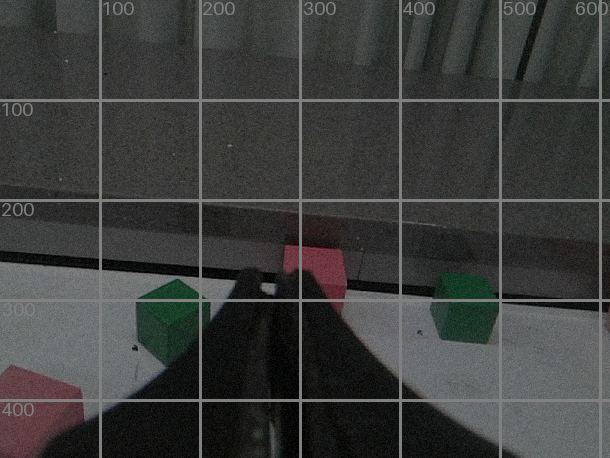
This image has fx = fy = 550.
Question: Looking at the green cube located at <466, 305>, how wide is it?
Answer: approx. 67 mm

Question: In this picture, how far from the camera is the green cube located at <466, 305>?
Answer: approx. 531 mm

